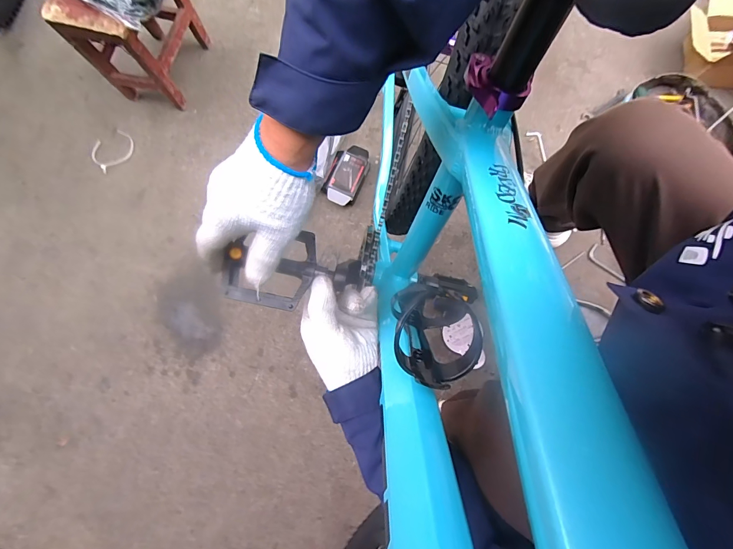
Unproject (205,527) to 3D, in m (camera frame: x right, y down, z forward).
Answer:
(-0.348, 0.547, 0.759)

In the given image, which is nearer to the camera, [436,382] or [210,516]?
[436,382]

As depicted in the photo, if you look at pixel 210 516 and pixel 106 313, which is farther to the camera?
pixel 106 313

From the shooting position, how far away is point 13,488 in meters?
0.780

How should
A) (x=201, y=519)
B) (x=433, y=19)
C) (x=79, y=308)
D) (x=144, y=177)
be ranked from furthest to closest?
(x=144, y=177), (x=79, y=308), (x=201, y=519), (x=433, y=19)

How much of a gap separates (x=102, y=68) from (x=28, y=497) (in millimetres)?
1026

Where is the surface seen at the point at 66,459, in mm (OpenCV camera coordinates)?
(-680, 419, 797)

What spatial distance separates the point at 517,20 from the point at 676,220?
12.49 inches

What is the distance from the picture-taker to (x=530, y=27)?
0.757 feet

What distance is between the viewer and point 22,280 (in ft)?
2.937

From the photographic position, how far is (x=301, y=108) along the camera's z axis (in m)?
0.225

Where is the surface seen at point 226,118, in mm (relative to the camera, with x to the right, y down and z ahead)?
(-394, -440, 989)

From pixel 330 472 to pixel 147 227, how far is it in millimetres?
746

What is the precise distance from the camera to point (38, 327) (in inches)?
33.06

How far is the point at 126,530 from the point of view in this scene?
756 millimetres

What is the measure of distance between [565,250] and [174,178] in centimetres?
104.2

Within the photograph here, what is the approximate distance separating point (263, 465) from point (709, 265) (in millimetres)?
841

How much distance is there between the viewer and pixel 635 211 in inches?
16.20

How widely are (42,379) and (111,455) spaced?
24.8 centimetres

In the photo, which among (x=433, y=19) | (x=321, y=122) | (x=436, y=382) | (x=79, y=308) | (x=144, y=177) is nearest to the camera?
(x=433, y=19)

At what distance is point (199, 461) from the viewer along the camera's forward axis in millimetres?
787

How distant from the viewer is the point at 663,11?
132mm

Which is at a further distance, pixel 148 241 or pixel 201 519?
pixel 148 241
